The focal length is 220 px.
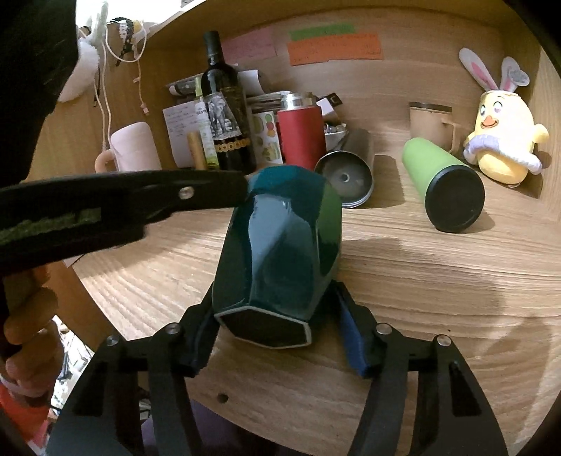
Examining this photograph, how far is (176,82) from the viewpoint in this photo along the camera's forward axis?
14.13 inches

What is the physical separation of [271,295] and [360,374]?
4.7cm

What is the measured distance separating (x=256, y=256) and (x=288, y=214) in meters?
0.023

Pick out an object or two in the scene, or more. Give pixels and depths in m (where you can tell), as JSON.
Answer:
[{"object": "red flask", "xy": [301, 133], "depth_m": 0.257}, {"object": "wooden desk", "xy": [438, 280], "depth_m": 0.119}, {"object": "white note", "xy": [178, 131], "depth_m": 0.413}, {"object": "teal faceted cup", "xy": [280, 253], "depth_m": 0.087}, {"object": "green tumbler", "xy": [441, 182], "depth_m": 0.138}, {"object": "orange strip", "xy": [334, 48]}]

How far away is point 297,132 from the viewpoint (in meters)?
0.257

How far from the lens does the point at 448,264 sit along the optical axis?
0.127 metres

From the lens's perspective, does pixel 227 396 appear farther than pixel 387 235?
No

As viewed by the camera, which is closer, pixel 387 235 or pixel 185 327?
pixel 185 327

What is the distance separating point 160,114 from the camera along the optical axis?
1.264 ft

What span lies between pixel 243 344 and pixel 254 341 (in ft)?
0.055

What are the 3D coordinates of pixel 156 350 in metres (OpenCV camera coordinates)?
(-0.043, 0.043, 0.061)

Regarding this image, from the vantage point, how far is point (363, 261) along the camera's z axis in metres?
0.153

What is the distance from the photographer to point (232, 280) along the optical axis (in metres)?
0.087

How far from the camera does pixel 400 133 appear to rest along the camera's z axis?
37.3cm

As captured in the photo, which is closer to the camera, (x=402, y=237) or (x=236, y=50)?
(x=402, y=237)

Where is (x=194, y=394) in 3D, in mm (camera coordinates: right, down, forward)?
(-43, 85, 84)

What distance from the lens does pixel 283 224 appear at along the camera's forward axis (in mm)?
92

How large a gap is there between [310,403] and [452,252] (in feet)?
0.516
